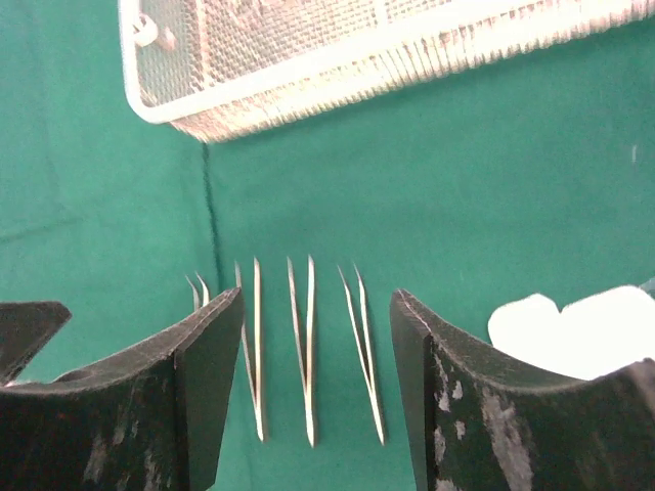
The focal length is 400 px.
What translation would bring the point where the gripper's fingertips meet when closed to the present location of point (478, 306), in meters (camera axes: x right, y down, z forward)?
(0.097, 0.016, 0.097)

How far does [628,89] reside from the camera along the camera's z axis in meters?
0.22

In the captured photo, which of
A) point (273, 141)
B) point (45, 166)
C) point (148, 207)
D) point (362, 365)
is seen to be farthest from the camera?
point (45, 166)

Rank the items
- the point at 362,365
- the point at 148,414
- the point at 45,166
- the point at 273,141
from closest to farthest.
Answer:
the point at 148,414
the point at 362,365
the point at 273,141
the point at 45,166

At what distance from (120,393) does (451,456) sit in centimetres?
6.0

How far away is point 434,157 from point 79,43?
1.217 ft

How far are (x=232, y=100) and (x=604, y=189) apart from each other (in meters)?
0.22

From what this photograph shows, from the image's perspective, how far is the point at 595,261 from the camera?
0.22 metres

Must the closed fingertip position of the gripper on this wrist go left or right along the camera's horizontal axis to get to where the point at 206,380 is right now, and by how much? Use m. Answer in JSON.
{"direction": "left", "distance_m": 0.028}

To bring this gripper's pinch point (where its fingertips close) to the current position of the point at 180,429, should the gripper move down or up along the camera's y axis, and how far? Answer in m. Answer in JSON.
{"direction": "down", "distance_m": 0.021}

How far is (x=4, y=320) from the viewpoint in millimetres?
196

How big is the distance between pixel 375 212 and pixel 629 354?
0.17 metres

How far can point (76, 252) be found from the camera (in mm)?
377

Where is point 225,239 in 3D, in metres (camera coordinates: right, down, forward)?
(-0.083, -0.007, 0.316)

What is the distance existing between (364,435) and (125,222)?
10.58 inches

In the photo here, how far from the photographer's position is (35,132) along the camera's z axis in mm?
408

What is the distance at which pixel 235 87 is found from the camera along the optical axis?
0.777ft

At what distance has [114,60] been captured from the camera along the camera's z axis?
37.2 centimetres

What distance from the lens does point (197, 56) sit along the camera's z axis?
32.5 centimetres

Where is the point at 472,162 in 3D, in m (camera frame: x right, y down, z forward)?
(0.089, -0.054, 0.251)

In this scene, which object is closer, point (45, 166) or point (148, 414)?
point (148, 414)

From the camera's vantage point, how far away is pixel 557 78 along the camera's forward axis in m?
0.24

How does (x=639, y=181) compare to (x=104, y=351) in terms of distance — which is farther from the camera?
(x=104, y=351)

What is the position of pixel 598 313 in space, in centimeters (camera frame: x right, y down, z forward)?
(15.0, 3.6, 22.2)

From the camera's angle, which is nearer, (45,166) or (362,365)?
(362,365)

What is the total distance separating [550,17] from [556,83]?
3.6 centimetres

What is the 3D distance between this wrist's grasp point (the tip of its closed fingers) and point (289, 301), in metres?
0.15
